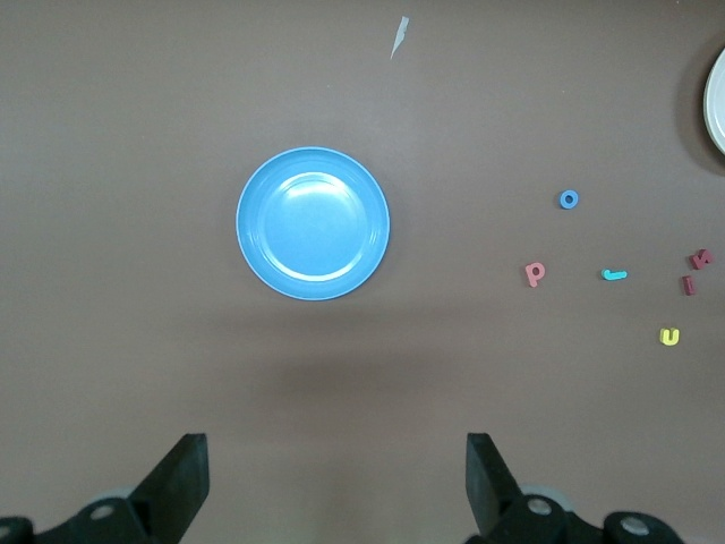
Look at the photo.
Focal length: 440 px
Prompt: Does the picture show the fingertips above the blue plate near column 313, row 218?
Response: No.

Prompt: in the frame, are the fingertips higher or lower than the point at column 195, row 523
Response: The fingertips are higher in the frame.

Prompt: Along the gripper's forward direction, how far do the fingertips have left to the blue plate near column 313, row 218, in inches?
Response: Roughly 17.0 inches.

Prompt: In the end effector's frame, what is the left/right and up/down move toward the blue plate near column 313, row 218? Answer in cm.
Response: You'd move 6.1 centimetres left and 10.3 centimetres up.

